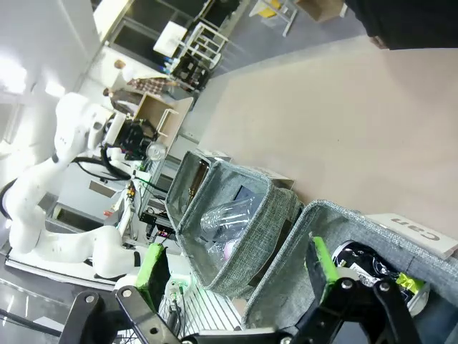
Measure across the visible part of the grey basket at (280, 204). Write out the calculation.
Real span ≈ 22.4 cm
Opposite edges: (200, 283), (264, 175)
Span in the image = √((264 - 200)² + (283 - 175)²) = 126 px
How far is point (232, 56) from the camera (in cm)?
467.2
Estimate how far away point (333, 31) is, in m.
2.21
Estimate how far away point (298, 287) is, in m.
0.37
